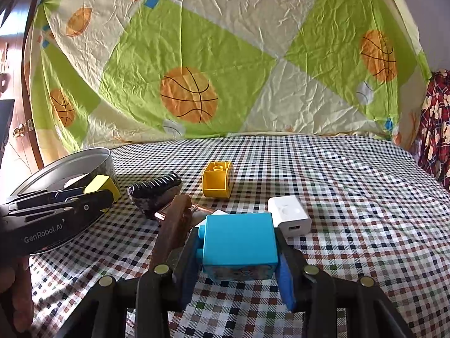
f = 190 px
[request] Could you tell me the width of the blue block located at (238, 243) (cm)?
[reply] Measured across, the blue block located at (238, 243) comes to 3.8 centimeters.
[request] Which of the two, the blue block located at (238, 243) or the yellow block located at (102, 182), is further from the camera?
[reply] Of the pair the blue block located at (238, 243) and the yellow block located at (102, 182), the one farther out is the yellow block.
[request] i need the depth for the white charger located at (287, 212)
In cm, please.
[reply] Measured from the camera, the white charger located at (287, 212) is 19.4 centimeters away.
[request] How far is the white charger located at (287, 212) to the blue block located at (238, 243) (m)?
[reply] In the real scene, the white charger located at (287, 212) and the blue block located at (238, 243) are separated by 0.110 meters, point to point.
